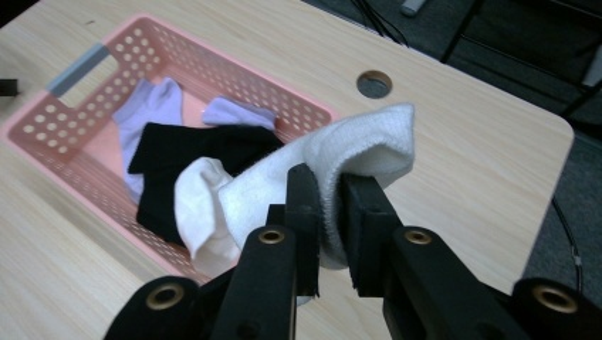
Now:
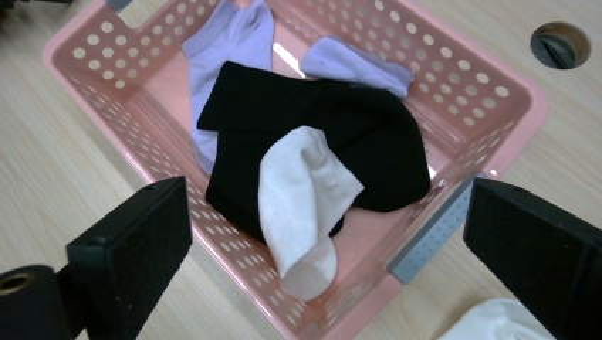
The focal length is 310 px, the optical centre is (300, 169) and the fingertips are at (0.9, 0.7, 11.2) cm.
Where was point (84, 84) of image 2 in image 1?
[34, 151]
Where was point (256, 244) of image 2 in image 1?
[178, 248]
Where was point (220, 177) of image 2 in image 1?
[147, 203]
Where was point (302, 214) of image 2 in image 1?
[204, 214]
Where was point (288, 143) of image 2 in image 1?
[191, 169]
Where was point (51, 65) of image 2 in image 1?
[7, 139]
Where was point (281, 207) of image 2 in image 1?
[190, 213]
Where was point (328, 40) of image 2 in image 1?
[219, 99]
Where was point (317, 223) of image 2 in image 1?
[215, 218]
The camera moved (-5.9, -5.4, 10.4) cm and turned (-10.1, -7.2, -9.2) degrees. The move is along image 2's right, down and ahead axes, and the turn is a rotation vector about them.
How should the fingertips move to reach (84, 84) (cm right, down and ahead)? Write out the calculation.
Same point in image 1: (34, 151)
Lens distortion: small
Corrected for the turn = (34, 151) rotated by (10.1, 7.2, 9.2) degrees = (97, 62)
Disparity in y = 62 − 84 = -22 px
Pixels from centre = 62 − 169 = -107 px
Depth = (focal length × move down − pixels from centre × move ahead) / disparity = (310 × (-5.4) − (-107) × 10.4) / (-22) = (-1674 − (-1112.8)) / (-22) = -561.2 / (-22) = 25.5 cm
Right of the camera ≈ -18.0 cm
Down from the camera ≈ -7.1 cm
Offset = (right, down, depth) − fingertips = (-18.0, -7.1, 25.5) − (0.9, 0.7, 11.2) = (-18.9, -7.8, 14.3) cm
If I closed now, would that point be between the fingertips? no
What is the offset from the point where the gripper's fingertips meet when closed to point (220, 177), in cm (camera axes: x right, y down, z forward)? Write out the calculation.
Same point in image 1: (147, 203)
Lens distortion: small
Corrected for the turn = (147, 203) rotated by (10.1, 7.2, 9.2) degrees = (193, 127)
Disparity in y = 127 − 177 = -50 px
Pixels from centre = 127 − 169 = -42 px
Depth = (focal length × move down − pixels from centre × move ahead) / disparity = (310 × (-5.4) − (-42) × 10.4) / (-50) = (-1674 − (-436.8)) / (-50) = -1237.2 / (-50) = 24.7 cm
Right of the camera = (x − centre x) × depth / focal length = (220 − 300) × 24.7 / 310 = -6.4 cm
Down from the camera = (y − centre y) × depth / focal length = (177 − 169) × 24.7 / 310 = 0.6 cm
Offset = (right, down, depth) − fingertips = (-6.4, 0.6, 24.7) − (0.9, 0.7, 11.2) = (-7.3, -0.1, 13.5) cm
If I closed now, would that point be between the fingertips? no
